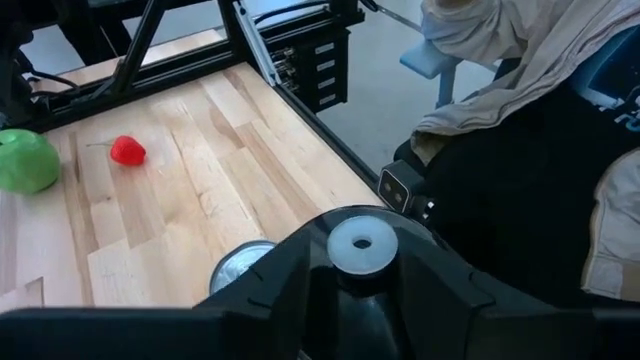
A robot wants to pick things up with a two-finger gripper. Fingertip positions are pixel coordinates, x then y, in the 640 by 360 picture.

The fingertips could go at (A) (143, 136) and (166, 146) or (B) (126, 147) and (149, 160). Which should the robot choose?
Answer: B

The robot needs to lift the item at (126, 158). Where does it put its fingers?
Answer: [[103, 158], [160, 156]]

